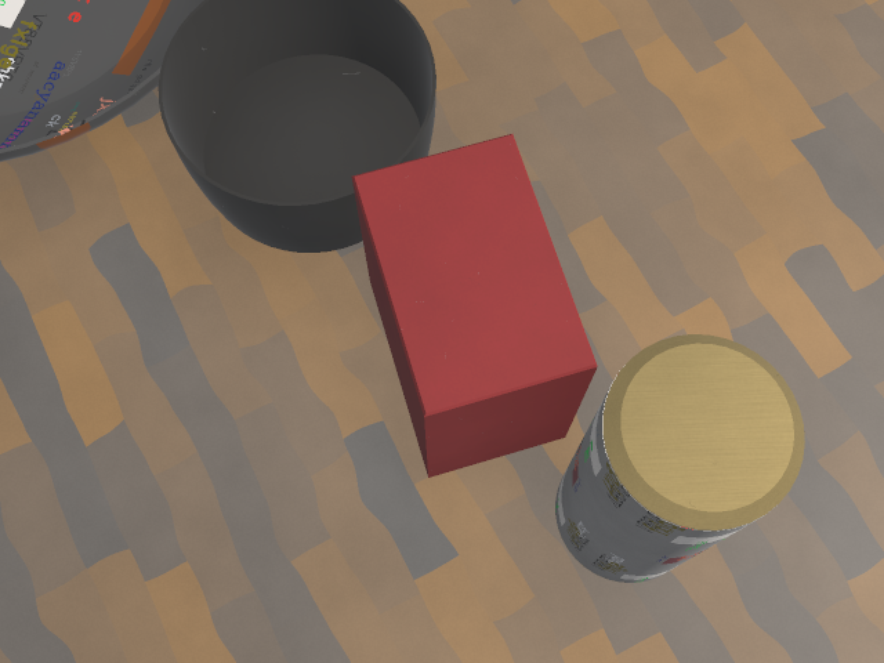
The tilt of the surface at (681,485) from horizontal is 0 degrees.
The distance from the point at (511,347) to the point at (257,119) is 0.191 m.
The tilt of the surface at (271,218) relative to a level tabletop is 87 degrees.
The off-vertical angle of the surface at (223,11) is 2 degrees.
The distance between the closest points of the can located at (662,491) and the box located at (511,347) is 0.009 m.
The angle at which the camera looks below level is 71 degrees.
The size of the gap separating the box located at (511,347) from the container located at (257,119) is 0.013 m.
